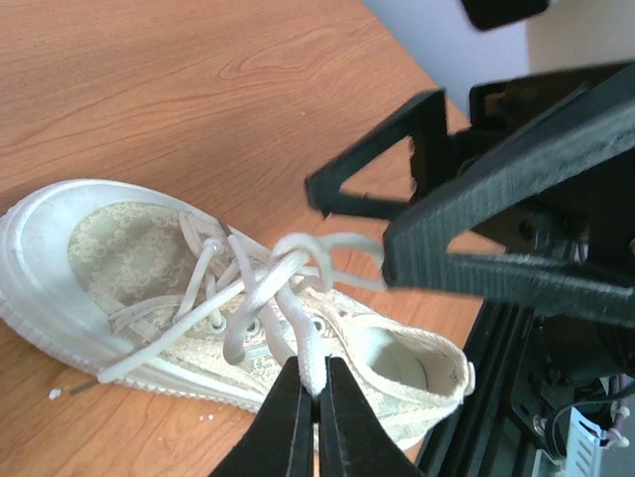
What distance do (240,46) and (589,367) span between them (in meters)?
0.43

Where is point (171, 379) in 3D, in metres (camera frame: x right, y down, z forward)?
(-0.064, 0.062, 0.173)

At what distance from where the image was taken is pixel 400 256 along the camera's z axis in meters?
0.09

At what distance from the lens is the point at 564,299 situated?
0.10 metres

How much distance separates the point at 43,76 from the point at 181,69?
9.9 cm

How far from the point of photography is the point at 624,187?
9.4 centimetres

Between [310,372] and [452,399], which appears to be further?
[452,399]

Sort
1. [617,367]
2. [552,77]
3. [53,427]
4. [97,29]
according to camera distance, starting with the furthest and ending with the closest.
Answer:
[617,367]
[97,29]
[53,427]
[552,77]

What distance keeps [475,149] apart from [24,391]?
0.23m

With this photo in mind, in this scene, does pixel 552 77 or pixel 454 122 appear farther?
pixel 454 122

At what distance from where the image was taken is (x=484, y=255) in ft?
0.32

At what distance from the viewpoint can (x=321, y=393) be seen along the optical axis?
74mm

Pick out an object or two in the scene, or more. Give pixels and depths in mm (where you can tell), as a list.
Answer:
- shoe [149, 268]: 196 mm
- white lace [310, 358]

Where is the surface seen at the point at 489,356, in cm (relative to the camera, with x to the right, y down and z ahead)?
(15.9, 10.4, 34.8)

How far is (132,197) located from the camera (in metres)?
0.19

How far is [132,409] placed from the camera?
19.3 cm

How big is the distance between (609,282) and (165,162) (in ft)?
0.83

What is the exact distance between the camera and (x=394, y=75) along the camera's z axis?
1.624ft
